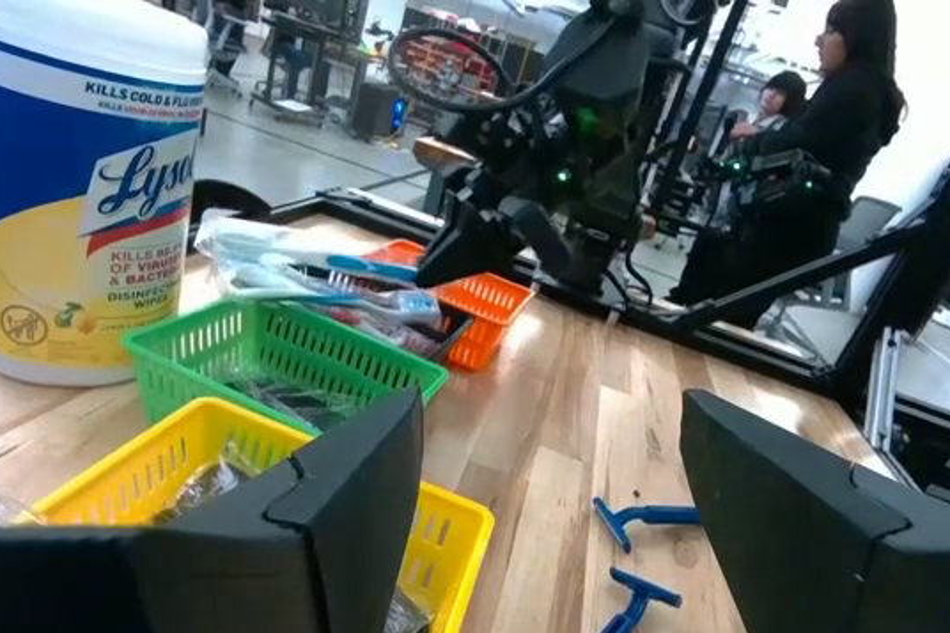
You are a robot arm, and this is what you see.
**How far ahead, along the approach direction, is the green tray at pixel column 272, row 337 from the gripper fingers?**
About 28.2 cm.

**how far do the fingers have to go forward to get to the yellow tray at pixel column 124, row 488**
About 10.1 cm.

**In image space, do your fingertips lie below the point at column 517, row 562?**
No.

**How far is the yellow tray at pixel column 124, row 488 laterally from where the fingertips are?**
Left: 16.8 cm.

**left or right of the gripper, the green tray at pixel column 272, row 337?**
Left.

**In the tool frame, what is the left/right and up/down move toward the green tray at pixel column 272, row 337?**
Left: 17.7 cm, down: 9.2 cm.

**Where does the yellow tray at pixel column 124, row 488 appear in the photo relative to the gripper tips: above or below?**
Below.

